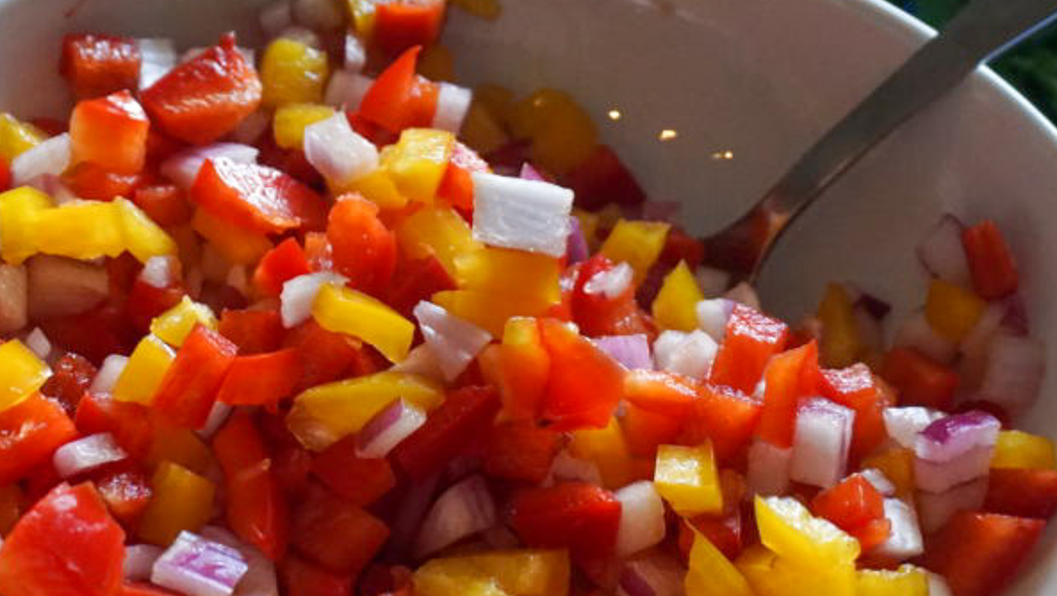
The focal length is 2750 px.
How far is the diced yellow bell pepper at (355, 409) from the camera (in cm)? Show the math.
Edge pixels: (293, 434), (438, 387)
Physical span ~ 2.2 cm
Span in pixels = sqrt((438 - 293)**2 + (434 - 387)**2) = 152 px
Depth = focal length * physical span / span in pixels = 2750 * 2.2 / 152 = 39.8 cm
